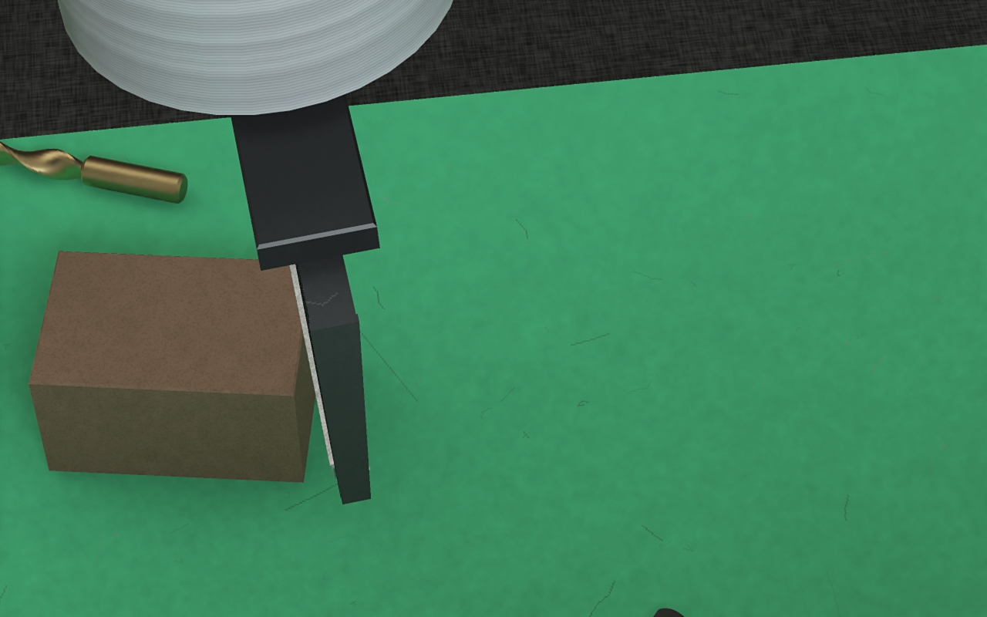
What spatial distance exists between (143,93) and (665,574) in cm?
49.8

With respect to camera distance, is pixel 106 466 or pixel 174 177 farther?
pixel 174 177

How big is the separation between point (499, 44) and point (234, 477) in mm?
1352

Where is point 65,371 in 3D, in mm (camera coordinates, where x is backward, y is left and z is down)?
(-894, 144, 21)

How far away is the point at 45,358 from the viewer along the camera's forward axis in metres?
0.90

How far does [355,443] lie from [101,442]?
464mm

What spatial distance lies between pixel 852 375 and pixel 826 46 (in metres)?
1.32

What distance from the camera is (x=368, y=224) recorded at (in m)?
0.42

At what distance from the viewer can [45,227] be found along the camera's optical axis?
3.292ft

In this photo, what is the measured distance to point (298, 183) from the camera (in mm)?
423

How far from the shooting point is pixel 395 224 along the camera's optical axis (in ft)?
3.29

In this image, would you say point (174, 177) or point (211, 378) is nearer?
point (211, 378)

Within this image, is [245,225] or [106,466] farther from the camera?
[245,225]

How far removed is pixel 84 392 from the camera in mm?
893

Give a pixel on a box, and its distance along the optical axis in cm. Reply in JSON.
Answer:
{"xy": [173, 369], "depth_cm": 89.4}

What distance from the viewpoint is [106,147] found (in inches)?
40.53

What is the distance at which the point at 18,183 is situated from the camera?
1.02 m

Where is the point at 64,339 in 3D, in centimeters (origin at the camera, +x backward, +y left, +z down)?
(-90.3, 14.6, 1.1)
